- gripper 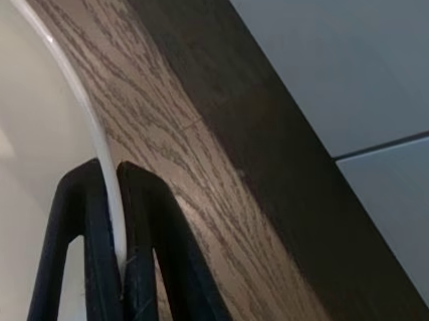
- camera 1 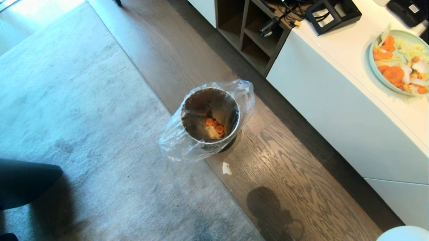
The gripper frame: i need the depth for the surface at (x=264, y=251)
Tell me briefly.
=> Maybe 69.7 cm.
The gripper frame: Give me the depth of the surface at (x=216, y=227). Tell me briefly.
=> 68.6 cm from the camera.
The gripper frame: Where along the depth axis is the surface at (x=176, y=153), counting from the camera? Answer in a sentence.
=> The camera is 68.6 cm from the surface at (x=176, y=153).
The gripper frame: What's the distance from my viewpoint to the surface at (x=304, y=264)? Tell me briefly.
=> Roughly 70.6 cm from the viewpoint.
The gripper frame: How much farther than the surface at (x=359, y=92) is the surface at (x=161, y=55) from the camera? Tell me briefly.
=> 18.7 cm.
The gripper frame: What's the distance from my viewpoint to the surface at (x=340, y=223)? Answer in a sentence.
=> The camera is 72.2 cm from the surface at (x=340, y=223).
